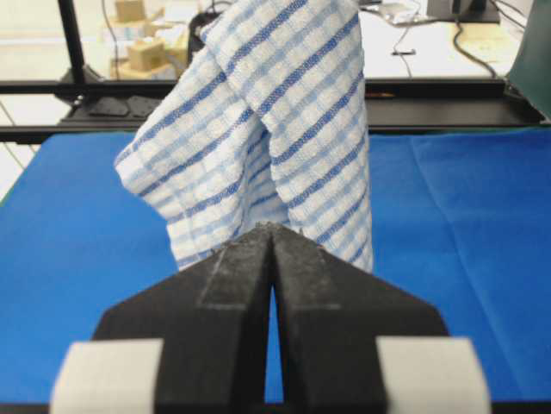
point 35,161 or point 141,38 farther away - Point 141,38
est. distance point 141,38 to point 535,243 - 261 centimetres
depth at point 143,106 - 87 centimetres
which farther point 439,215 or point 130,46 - Point 130,46
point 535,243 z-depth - 58 centimetres
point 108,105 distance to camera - 88 centimetres
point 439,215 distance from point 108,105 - 54 centimetres
